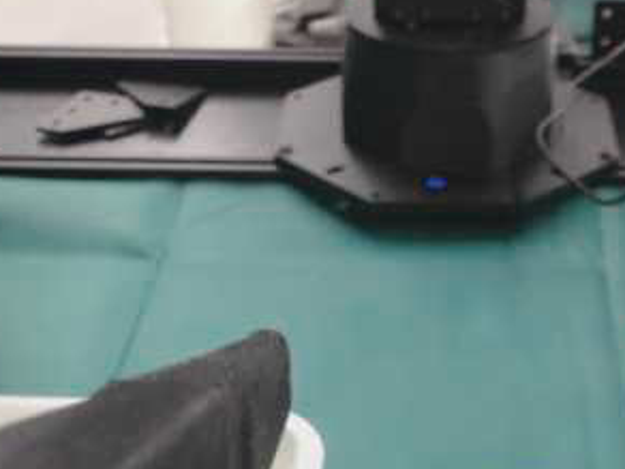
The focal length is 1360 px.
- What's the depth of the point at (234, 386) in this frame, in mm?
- About 141 mm from the camera.
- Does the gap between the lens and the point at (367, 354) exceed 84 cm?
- No
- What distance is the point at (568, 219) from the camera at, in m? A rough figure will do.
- The camera is 0.79 m from the point at (568, 219).
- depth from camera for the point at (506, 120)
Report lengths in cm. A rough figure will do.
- Close to 77 cm.
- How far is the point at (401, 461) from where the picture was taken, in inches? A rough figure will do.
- Roughly 24 in.
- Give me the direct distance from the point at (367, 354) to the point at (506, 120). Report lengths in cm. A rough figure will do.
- About 18 cm apart.
